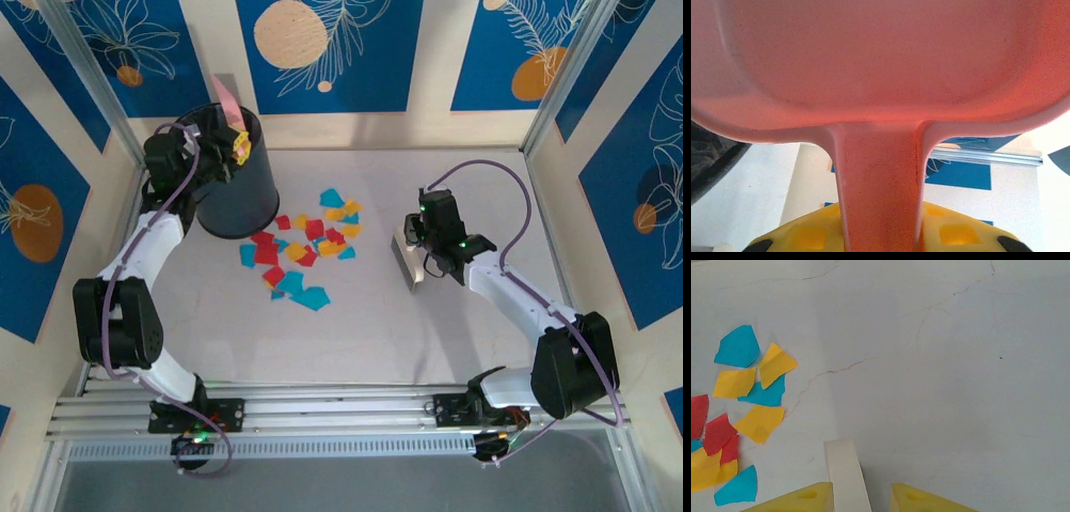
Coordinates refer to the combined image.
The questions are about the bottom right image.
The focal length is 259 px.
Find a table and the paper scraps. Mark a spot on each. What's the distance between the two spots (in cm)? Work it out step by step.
Table: at (945, 376), depth ~ 28.5 cm
Paper scraps: at (722, 429), depth ~ 30.0 cm
Offset across the image ~ 26.3 cm
Depth offset = 30.0 - 28.5 = 1.5 cm
Distance = sqrt(offset across the image**2 + depth offset**2) = sqrt(26.3**2 + 1.5**2) = 26.3 cm
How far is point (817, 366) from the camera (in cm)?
31.7
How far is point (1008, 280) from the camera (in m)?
0.326
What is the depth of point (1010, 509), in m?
0.225
